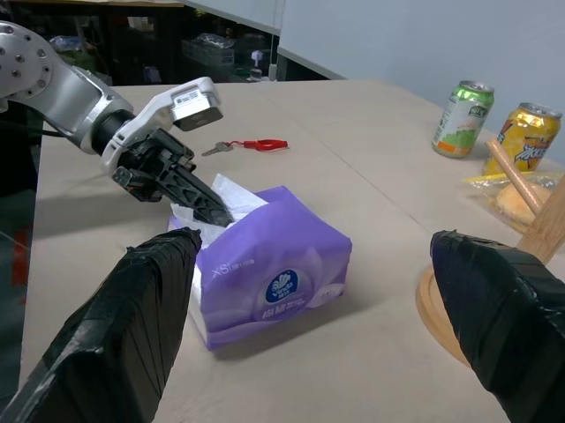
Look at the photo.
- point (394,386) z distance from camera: 24.2cm.
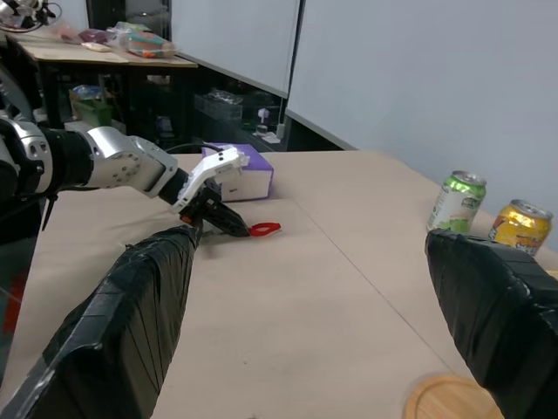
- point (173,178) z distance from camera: 42.6cm.
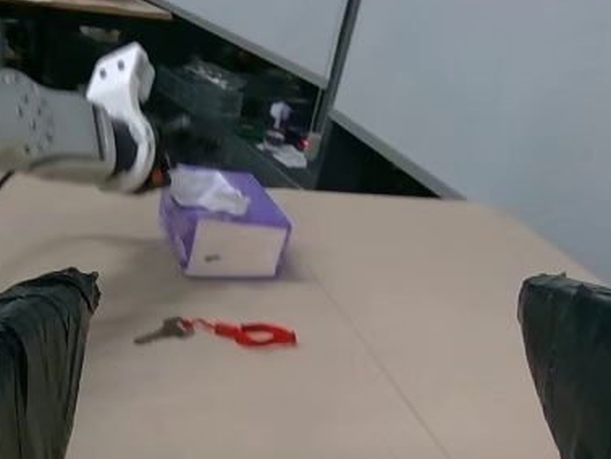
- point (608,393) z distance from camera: 8.1cm.
